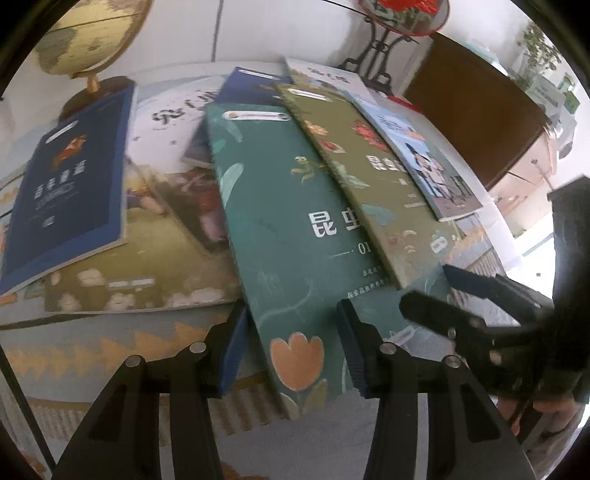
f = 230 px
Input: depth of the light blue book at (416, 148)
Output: Around 0.266 metres.
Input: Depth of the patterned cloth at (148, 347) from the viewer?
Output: Around 0.100 metres.
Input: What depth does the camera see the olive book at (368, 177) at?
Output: Around 0.171 metres.
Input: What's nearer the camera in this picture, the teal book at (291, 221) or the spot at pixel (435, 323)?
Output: The spot at pixel (435, 323).
